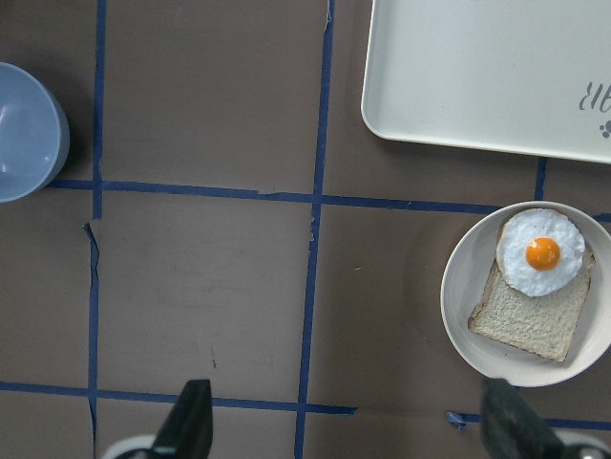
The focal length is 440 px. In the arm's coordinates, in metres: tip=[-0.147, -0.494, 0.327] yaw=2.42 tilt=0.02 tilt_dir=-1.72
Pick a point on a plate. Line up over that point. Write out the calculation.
Plate: pixel (495, 359)
Where the gripper would land: (322, 256)
Gap right in the image ≈ 0.188 m
Gap up in the image ≈ -0.114 m
Image right, in the arm's axes = (cos(yaw), sin(yaw)) = (cos(2.42), sin(2.42)) = (-0.751, 0.661)
Image up, in the arm's axes = (-sin(yaw), cos(yaw)) = (-0.661, -0.751)
Move = gap right × image right + gap up × image up = 0.188 × (-0.751, 0.661) + (-0.114) × (-0.661, -0.751) = (-0.066, 0.210) m
Goal = tip + move = (-0.147, -0.494) + (-0.066, 0.210) = (-0.213, -0.284) m
Length of the move = √((-0.066)² + 0.210²) = 0.220 m
Already lined up (within 0.02 m)? 0.220 ≥ 0.02, so no
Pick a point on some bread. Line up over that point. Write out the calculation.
Bread: pixel (536, 324)
Where the gripper would land: (322, 256)
Gap right in the image ≈ 0.227 m
Gap up in the image ≈ -0.072 m
Image right, in the arm's axes = (cos(yaw), sin(yaw)) = (cos(2.42), sin(2.42)) = (-0.751, 0.661)
Image up, in the arm's axes = (-sin(yaw), cos(yaw)) = (-0.661, -0.751)
Move = gap right × image right + gap up × image up = 0.227 × (-0.751, 0.661) + (-0.072) × (-0.661, -0.751) = (-0.123, 0.204) m
Goal = tip + move = (-0.147, -0.494) + (-0.123, 0.204) = (-0.270, -0.290) m
Length of the move = √((-0.123)² + 0.204²) = 0.238 m
Already lined up (within 0.02 m)? 0.238 ≥ 0.02, so no
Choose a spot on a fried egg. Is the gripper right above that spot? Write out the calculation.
Fried egg: pixel (541, 246)
Where the gripper would land: (322, 256)
Gap right in the image ≈ 0.222 m
Gap up in the image ≈ 0.014 m
Image right, in the arm's axes = (cos(yaw), sin(yaw)) = (cos(2.42), sin(2.42)) = (-0.751, 0.661)
Image up, in the arm's axes = (-sin(yaw), cos(yaw)) = (-0.661, -0.751)
Move = gap right × image right + gap up × image up = 0.222 × (-0.751, 0.661) + 0.014 × (-0.661, -0.751) = (-0.176, 0.136) m
Goal = tip + move = (-0.147, -0.494) + (-0.176, 0.136) = (-0.323, -0.358) m
Length of the move = √((-0.176)² + 0.136²) = 0.222 m
Lined up (within 0.02 m)? 0.222 ≥ 0.02, so no
